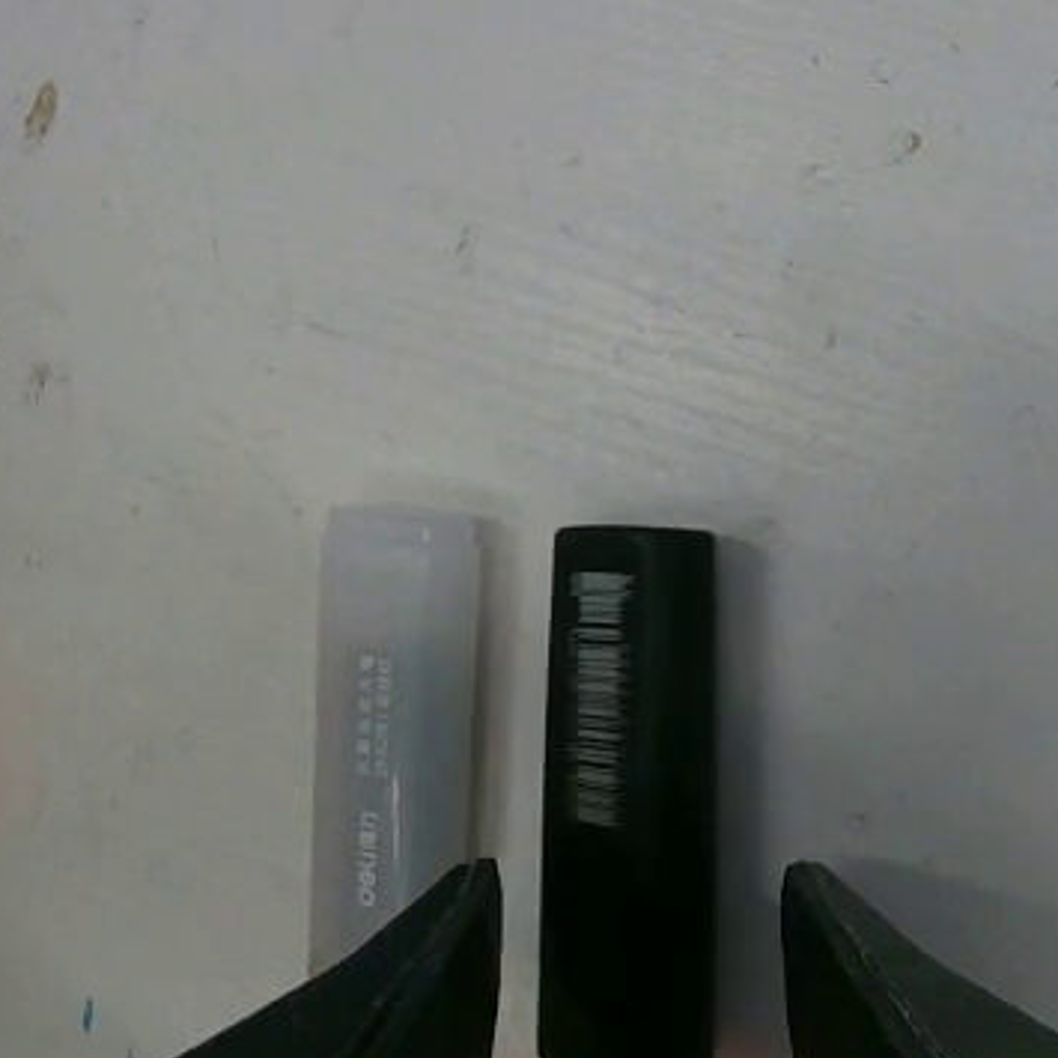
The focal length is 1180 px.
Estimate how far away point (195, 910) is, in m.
0.193
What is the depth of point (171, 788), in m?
0.192
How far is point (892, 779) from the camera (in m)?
0.152
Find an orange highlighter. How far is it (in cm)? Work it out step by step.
Pixel: (630, 838)
Edge pixels: (543, 892), (713, 892)
Apparent size = 713 - 543 = 170 px
Real size ≈ 2.2 cm
Distance = focal length * real size / apparent size = 1180 * 2.2 / 170 = 15.3 cm
